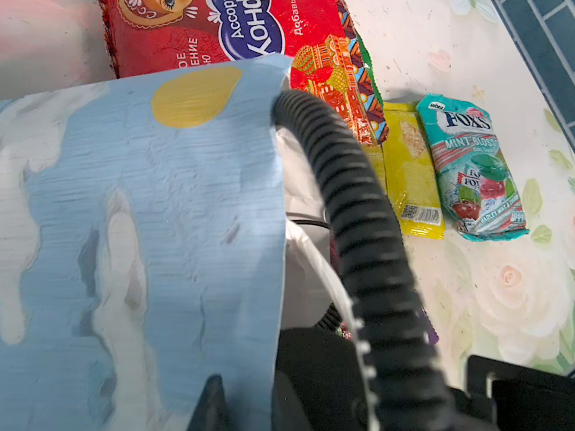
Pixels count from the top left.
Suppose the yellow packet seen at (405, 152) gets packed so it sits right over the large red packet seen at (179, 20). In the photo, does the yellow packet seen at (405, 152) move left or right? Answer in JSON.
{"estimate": "left"}

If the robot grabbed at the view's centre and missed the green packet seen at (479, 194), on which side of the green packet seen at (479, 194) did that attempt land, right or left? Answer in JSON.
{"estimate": "left"}

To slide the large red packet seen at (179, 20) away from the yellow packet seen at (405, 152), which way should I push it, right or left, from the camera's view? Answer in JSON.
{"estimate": "left"}

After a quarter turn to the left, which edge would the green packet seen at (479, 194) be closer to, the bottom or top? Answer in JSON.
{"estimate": "top"}

